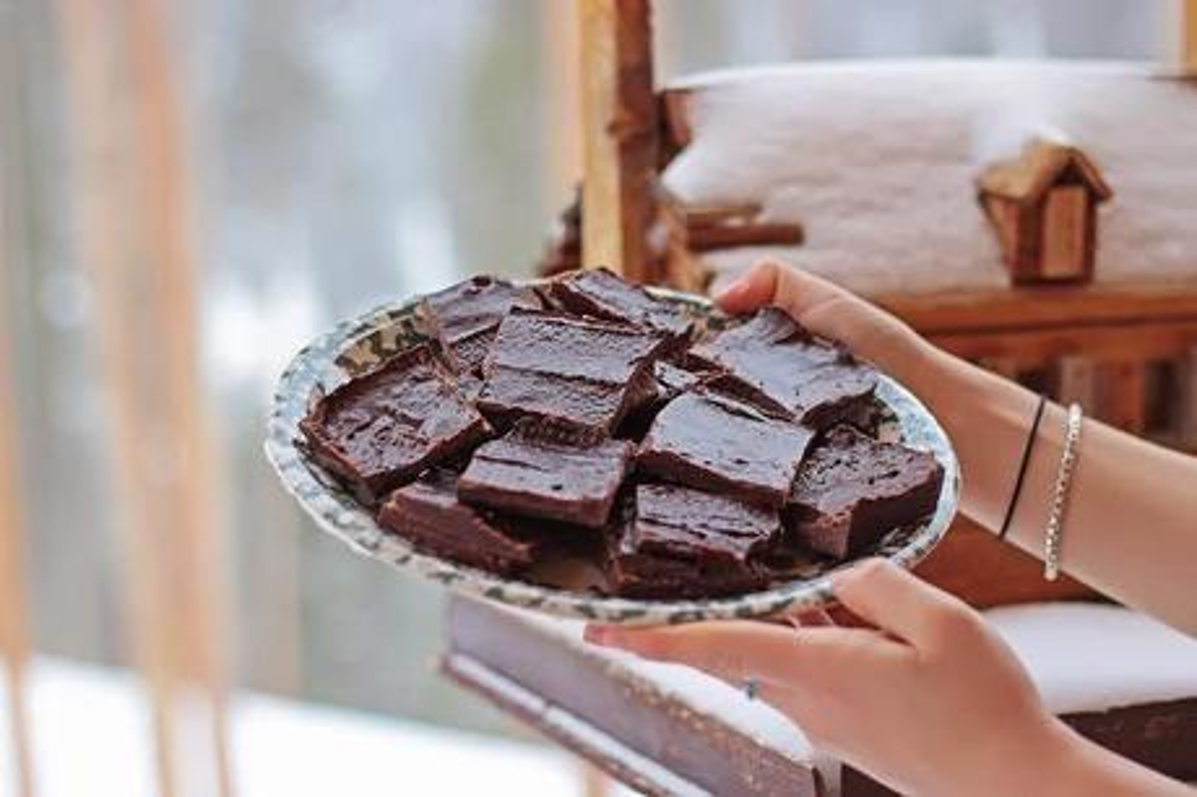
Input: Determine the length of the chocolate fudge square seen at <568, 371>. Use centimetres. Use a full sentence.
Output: Along its longest axis, the chocolate fudge square seen at <568, 371> measures 6.1 centimeters.
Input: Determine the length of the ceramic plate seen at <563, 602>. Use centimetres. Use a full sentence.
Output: Along its longest axis, the ceramic plate seen at <563, 602> measures 24.3 centimeters.
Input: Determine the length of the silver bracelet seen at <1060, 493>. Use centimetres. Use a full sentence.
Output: Along its longest axis, the silver bracelet seen at <1060, 493> measures 7.3 centimeters.
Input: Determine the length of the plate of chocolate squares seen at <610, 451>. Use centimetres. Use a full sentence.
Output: Along its longest axis, the plate of chocolate squares seen at <610, 451> measures 25.2 centimeters.
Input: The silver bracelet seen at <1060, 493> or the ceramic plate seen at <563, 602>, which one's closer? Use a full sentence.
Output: Depth-wise, of the ceramic plate seen at <563, 602> and the silver bracelet seen at <1060, 493>, the nearer is the ceramic plate.
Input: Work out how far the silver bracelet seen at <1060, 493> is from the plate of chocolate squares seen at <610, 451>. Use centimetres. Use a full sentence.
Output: The straight-line distance between the silver bracelet seen at <1060, 493> and the plate of chocolate squares seen at <610, 451> is 24.6 centimeters.
